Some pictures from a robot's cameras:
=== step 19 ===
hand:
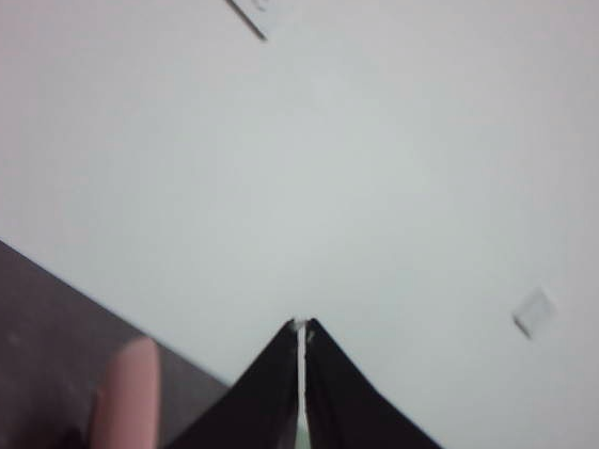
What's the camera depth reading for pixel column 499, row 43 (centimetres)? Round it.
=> Its depth is about 83 cm.
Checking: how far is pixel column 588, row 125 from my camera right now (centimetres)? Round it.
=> Roughly 93 cm from the viewpoint.
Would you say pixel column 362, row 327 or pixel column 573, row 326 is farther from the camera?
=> Pixel column 573, row 326 is further away.
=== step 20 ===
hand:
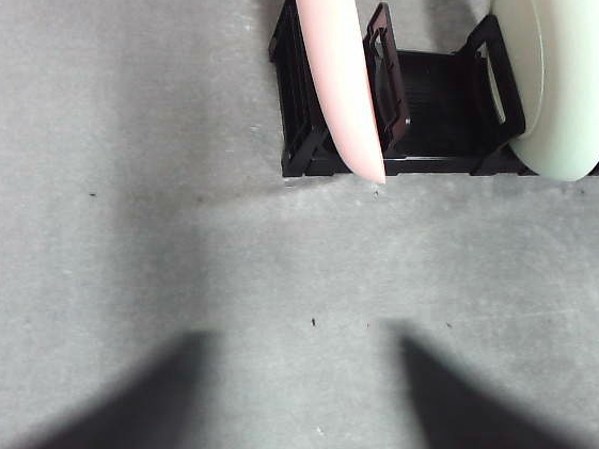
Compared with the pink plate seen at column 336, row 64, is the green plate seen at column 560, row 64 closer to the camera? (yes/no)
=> no
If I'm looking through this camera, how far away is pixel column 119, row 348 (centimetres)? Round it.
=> Depth: 32 cm.
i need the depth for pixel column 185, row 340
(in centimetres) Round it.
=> Depth: 33 cm.
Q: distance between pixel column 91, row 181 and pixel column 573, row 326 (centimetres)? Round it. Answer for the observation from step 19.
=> Close to 105 cm.
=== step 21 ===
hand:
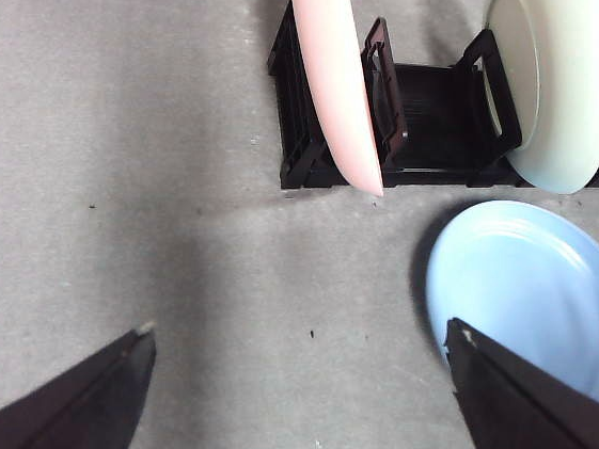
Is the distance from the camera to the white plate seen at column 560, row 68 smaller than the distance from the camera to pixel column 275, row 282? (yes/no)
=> yes
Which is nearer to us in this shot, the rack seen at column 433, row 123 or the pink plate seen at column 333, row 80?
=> Looks like the pink plate.
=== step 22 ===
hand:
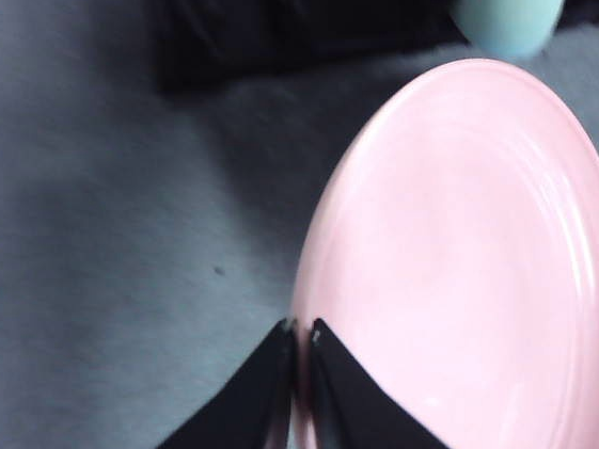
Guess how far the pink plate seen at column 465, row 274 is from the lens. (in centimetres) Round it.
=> That's 20 cm.
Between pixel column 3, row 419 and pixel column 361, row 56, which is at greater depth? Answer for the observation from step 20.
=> Pixel column 3, row 419 is the more distant one.
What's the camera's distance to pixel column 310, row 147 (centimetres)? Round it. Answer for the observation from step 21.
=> It's 33 cm away.
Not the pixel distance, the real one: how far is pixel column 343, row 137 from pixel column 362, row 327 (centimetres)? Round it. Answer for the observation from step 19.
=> About 37 cm, straight-line.
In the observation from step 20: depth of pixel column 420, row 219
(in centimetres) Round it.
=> Pixel column 420, row 219 sits about 41 cm away.
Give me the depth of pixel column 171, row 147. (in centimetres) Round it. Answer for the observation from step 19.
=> Looks like 73 cm.
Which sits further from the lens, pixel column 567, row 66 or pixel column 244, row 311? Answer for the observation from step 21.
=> pixel column 244, row 311
